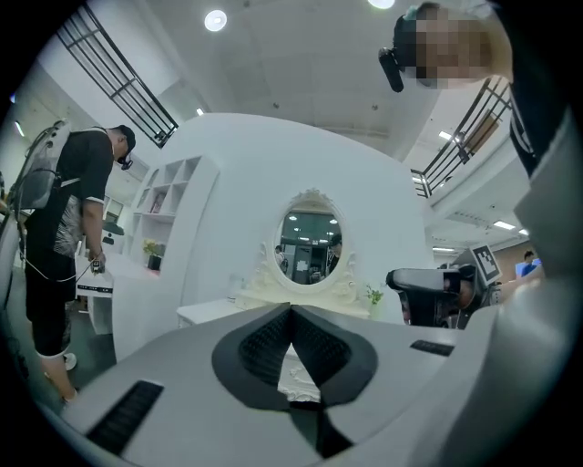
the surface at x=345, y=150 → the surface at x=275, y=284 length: 138 cm
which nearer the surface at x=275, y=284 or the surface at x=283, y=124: the surface at x=275, y=284
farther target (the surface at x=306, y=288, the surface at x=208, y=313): the surface at x=306, y=288
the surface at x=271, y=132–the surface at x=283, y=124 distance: 22 cm
